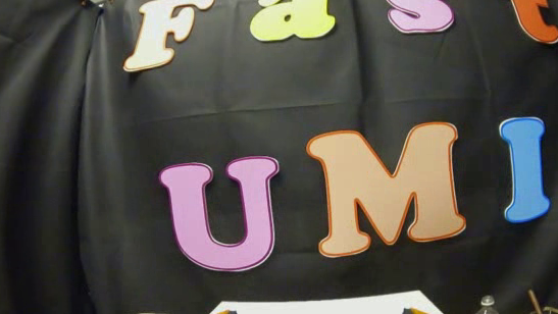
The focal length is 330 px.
<question>distance from camera to the point at <480, 73> in inches? Just the number.</question>
<answer>26.8</answer>
<question>What's nearer the camera in this picture, the point at <515, 279> or the point at <165, 46>?</question>
<answer>point at <515, 279></answer>
<question>please estimate depth for the point at <543, 129>
In inches, please. Just the number.</question>
<answer>24.7</answer>
<question>Based on this photo, what's the distance between the point at <186, 58> and the point at <222, 140> in inches? Just the number.</question>
<answer>11.3</answer>
<question>distance from camera to the point at <222, 140> in inches? Just the number.</question>
<answer>29.9</answer>
<question>How far is the point at <416, 61> from me, looking through this camera in inches? Just the number.</question>
<answer>28.1</answer>
